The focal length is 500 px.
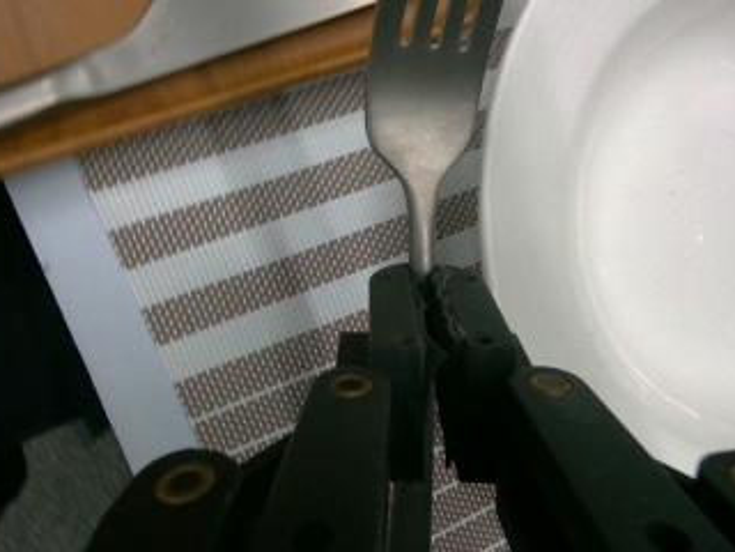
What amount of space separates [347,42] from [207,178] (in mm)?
56

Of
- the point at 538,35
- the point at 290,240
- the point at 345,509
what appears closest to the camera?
the point at 345,509

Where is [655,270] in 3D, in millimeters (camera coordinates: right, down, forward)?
(97, -2, 164)

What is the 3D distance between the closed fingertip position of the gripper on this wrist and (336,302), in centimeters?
4.2

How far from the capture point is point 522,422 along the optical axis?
6.4cm

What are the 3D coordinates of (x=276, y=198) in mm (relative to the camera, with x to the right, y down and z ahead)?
(-26, -22, 146)

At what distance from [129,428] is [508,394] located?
11.4 cm

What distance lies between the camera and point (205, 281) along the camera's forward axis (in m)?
0.14

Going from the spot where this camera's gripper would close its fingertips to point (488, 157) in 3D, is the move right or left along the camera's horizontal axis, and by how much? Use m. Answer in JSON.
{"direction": "right", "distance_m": 0.018}

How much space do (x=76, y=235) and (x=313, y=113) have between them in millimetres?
73

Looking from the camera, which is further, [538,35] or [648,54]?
[648,54]

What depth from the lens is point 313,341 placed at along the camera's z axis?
0.15 m

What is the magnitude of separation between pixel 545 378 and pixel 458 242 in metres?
0.09

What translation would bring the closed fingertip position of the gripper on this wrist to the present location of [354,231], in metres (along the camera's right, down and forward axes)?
(-0.015, -0.022, 0.038)

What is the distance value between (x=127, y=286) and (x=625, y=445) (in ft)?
0.42

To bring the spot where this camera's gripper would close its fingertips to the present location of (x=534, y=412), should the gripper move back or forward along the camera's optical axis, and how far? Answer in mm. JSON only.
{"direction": "back", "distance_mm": 50}

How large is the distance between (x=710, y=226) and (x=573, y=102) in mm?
78

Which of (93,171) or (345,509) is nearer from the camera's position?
(345,509)

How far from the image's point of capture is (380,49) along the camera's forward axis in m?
0.10

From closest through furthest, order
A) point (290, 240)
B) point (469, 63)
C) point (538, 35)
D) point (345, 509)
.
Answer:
point (345, 509)
point (469, 63)
point (538, 35)
point (290, 240)

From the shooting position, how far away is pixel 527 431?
6.2cm

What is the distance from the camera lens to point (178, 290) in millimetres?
140

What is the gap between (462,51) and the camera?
0.336 ft

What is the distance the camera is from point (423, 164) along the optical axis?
0.10 metres

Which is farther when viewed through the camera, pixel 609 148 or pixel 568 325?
pixel 609 148

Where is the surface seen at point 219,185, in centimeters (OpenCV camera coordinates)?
(-4.2, -2.6, 14.2)

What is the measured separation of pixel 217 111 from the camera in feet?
0.47
